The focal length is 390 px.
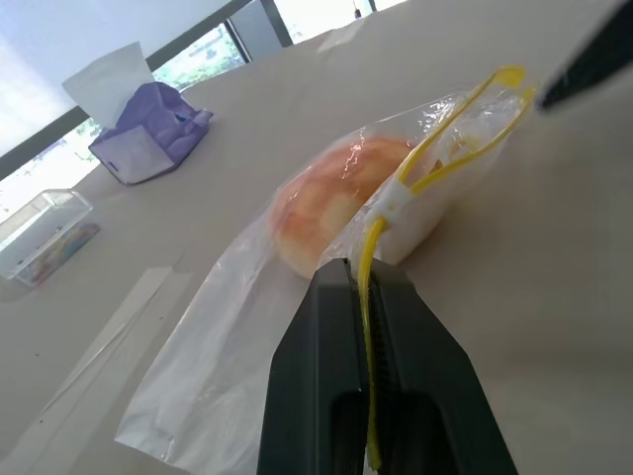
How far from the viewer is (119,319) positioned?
0.264 meters

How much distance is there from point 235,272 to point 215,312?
28 mm

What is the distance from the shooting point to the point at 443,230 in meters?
0.190

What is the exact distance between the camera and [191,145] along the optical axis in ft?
1.499

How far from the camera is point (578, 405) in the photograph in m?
0.112

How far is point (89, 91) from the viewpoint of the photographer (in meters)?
0.411

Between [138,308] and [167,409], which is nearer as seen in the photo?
[167,409]

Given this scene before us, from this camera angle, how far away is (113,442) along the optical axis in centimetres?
18.2

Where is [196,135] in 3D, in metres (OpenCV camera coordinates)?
(-0.142, -0.125, 0.465)

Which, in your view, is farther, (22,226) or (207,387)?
(22,226)

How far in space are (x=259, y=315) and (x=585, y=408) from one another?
139 millimetres

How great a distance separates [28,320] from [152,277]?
139 mm

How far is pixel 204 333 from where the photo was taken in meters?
0.206

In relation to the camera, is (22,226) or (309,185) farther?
(22,226)

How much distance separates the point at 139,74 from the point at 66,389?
37.4cm

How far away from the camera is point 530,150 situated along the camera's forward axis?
19.9cm

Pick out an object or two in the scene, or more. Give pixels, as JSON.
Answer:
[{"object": "clear plastic bag", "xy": [227, 346]}]

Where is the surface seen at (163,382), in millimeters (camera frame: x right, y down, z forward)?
(-75, 71, 193)
